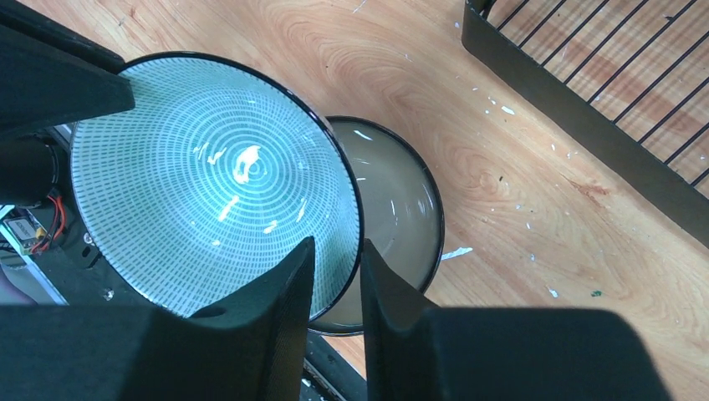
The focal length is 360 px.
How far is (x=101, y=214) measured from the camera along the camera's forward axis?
0.14 metres

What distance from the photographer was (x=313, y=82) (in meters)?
0.28

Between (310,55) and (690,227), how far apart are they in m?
0.27

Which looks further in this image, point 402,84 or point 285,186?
point 402,84

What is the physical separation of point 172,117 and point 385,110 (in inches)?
6.40

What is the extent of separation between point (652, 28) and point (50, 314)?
1.023 feet

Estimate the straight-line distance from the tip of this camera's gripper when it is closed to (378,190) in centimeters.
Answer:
6.9

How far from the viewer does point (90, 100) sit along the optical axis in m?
0.11

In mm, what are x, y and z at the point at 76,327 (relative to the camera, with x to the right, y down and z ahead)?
(-26, 12, 34)

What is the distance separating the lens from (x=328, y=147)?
0.385 feet

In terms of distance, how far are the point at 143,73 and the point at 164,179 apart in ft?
0.15

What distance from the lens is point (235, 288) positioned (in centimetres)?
15.3

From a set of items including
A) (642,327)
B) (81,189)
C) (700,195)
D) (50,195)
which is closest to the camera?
(81,189)

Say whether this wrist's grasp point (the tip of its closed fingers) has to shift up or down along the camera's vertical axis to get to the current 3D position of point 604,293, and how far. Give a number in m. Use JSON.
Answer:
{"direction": "down", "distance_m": 0.042}

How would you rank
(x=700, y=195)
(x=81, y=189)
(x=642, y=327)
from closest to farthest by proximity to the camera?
(x=81, y=189) → (x=700, y=195) → (x=642, y=327)

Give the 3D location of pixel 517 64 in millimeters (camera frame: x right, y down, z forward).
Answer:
(90, -73, 194)

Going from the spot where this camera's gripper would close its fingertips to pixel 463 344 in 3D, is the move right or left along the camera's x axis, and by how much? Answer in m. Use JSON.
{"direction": "right", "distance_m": 0.016}

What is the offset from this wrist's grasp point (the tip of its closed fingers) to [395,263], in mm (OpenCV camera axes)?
(31, 18, 56)

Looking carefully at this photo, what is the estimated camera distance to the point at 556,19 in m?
0.24

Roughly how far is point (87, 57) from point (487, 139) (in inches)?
8.73

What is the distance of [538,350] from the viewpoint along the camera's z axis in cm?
3.2

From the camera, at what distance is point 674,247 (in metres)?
0.22

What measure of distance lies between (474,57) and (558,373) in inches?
9.40

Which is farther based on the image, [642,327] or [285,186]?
[642,327]

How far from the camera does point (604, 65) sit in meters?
0.23

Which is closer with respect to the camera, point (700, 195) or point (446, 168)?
point (700, 195)

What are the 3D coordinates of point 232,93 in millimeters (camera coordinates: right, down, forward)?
(-42, -37, 126)
